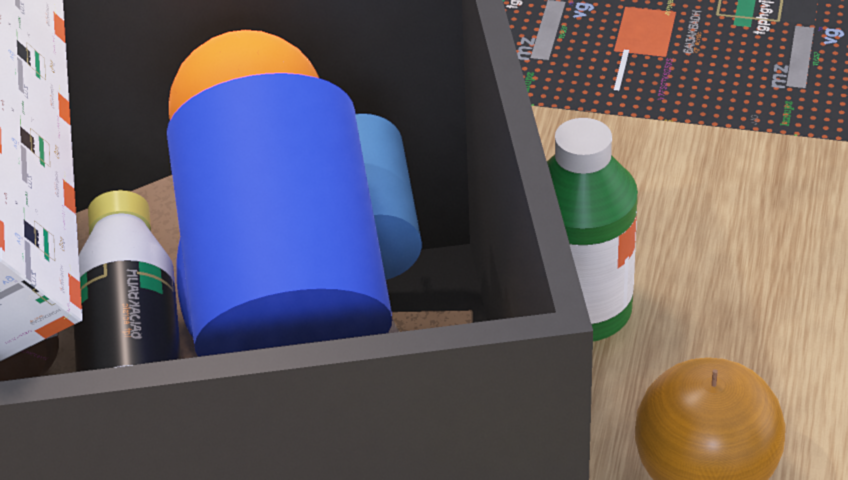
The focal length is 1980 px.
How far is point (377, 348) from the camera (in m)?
0.816
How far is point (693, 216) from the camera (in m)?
1.188
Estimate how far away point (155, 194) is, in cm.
102.6
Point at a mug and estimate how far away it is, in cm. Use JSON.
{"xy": [274, 217], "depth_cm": 85.5}
